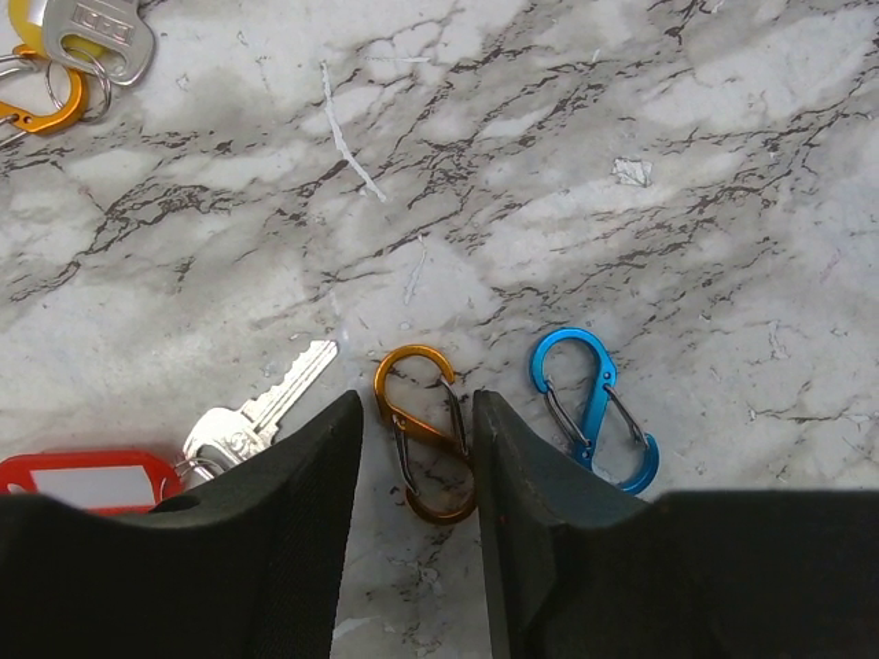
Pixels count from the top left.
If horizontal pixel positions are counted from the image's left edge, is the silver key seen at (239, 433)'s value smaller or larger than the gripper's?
smaller
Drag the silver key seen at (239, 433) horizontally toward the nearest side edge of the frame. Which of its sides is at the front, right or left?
left
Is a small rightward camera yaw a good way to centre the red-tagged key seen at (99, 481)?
no
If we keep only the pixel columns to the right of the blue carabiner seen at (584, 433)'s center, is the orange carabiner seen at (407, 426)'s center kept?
no
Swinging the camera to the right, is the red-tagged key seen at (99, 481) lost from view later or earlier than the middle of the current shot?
earlier
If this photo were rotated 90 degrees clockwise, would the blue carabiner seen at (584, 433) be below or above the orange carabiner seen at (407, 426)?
below
